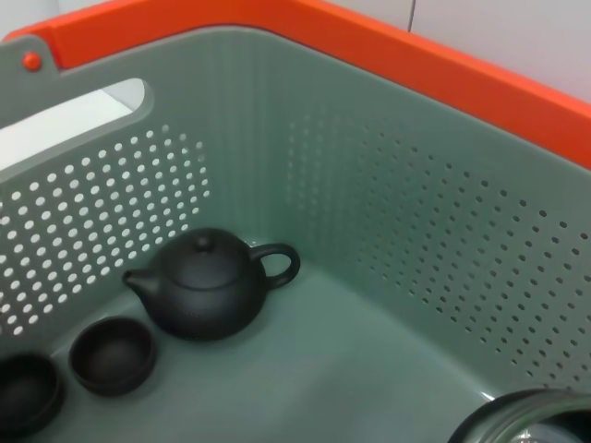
Input: Give the depth of pixel (110, 20) relative to the camera. Give it in cm. Number only.
Output: 28.4
Input: Where along the depth axis is the teapot @ (202, 285), counting from the camera (cm)? Number only.
Output: 33.8
Input: camera to pixel (156, 185) distance pls
Give it in cm. Number only.
Output: 35.4
Input: Does pixel (102, 33) appear closer to the camera than pixel (565, 112) in this picture? Yes or no?
Output: no
Input: How far is pixel (147, 129) from me, looking through this camera (cm)? Number only.
Output: 32.9
Input: Estimate the true distance between the teapot @ (202, 285) and pixel (37, 234). Give it in cm. Number only.
Output: 9.5
